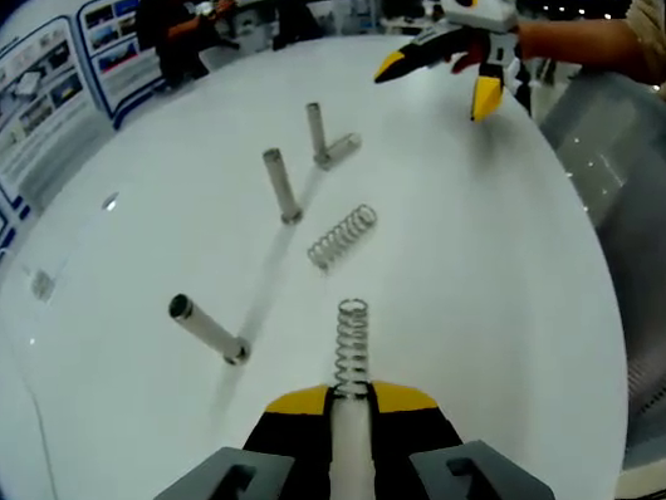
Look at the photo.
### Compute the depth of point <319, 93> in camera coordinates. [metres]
0.40 metres.

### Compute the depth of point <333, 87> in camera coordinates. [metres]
0.42 metres.

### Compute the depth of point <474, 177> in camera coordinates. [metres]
0.21 metres.

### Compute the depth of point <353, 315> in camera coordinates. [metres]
0.14 metres.

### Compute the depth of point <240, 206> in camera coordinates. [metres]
0.22 metres.

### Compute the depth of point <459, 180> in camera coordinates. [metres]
0.21 metres.

